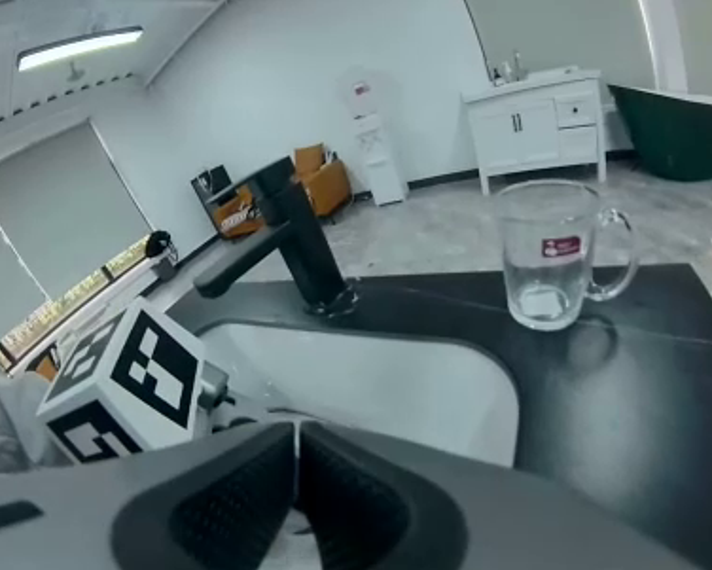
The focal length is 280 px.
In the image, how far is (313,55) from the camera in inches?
92.07

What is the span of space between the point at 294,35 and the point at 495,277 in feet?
10.527

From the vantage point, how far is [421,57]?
7.008ft

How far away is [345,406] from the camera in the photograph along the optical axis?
1.170 feet

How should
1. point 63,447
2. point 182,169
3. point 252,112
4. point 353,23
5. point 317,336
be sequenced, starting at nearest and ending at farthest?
point 63,447 → point 317,336 → point 353,23 → point 252,112 → point 182,169

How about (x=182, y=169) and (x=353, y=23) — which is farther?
(x=182, y=169)

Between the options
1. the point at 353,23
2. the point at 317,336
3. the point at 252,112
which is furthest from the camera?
the point at 252,112

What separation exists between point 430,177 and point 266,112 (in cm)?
195.4

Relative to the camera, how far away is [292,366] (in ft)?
1.239

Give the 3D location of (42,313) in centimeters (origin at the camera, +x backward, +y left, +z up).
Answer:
(-210.6, 358.8, -35.5)

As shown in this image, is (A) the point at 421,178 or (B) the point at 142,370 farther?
(A) the point at 421,178

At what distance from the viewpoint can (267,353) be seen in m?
0.394

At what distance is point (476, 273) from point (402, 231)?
77.39 inches

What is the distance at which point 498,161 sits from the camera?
6.899 feet

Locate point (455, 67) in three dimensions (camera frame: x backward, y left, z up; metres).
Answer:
(-2.111, -0.926, 1.847)

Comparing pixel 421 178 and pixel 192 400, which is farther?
pixel 421 178

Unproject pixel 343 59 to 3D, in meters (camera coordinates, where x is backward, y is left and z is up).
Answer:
(-2.304, 0.036, 2.130)

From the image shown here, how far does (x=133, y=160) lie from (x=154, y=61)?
4.621 ft

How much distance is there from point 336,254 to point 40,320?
3.528 meters

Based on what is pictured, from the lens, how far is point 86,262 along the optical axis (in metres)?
2.528

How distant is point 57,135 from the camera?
2.062 metres

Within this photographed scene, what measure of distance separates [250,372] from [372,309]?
0.238 m

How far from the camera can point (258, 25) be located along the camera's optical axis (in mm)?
2223
